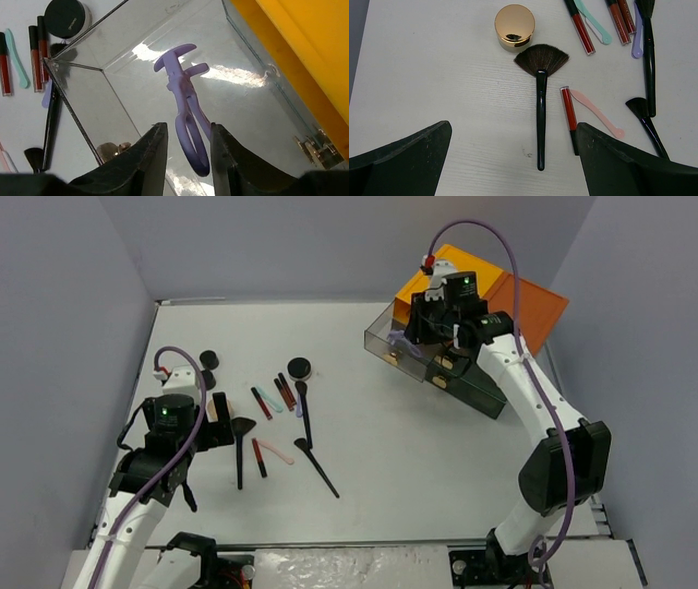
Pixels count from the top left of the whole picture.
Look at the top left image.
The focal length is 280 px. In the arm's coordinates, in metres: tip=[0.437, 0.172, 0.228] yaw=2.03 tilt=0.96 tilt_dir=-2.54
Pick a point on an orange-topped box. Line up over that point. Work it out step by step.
Orange-topped box: at (320, 5)
Spot straight below the gripper: (224, 120)
Error right in the image ~ 0.067 m
Error up in the image ~ 0.059 m
Image right, in the arm's axes = (cos(yaw), sin(yaw)) = (cos(2.03), sin(2.03)) = (-0.443, 0.896)
Image up, in the arm's axes = (-sin(yaw), cos(yaw)) = (-0.896, -0.443)
Move = error right * image right + error up * image up = 0.067 * (-0.443, 0.896) + 0.059 * (-0.896, -0.443) = (-0.083, 0.034) m
Goal = tip + move = (0.437, 0.172) + (-0.083, 0.034) = (0.354, 0.206) m
Length of the move = sqrt((-0.083)**2 + 0.034**2) = 0.090 m
Lined up to begin with (within 0.02 m)? 0.090 >= 0.02, so no
